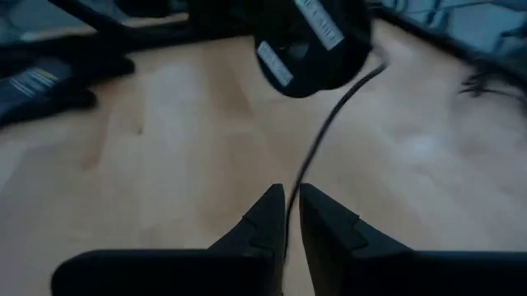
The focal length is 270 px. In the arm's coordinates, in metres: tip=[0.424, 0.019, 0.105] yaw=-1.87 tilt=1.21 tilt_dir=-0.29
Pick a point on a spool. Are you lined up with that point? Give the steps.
Spool: pixel (309, 37)
Going straight down, the gripper lands at: (287, 295)
Gap right in the image ~ 0.014 m
Gap up in the image ~ 0.079 m
Image right, in the arm's axes = (cos(yaw), sin(yaw)) = (cos(-1.87), sin(-1.87)) = (-0.295, -0.956)
Image up, in the arm's axes = (-sin(yaw), cos(yaw)) = (0.956, -0.295)
Move = gap right * image right + gap up * image up = 0.014 * (-0.295, -0.956) + 0.079 * (0.956, -0.295) = (0.071, -0.037) m
New position = tip + move = (0.424, 0.019) + (0.071, -0.037) = (0.495, -0.018) m
Length of the move = sqrt(0.071**2 + (-0.037)**2) = 0.080 m
Lined up (within 0.02 m)? 0.080 >= 0.02, so no
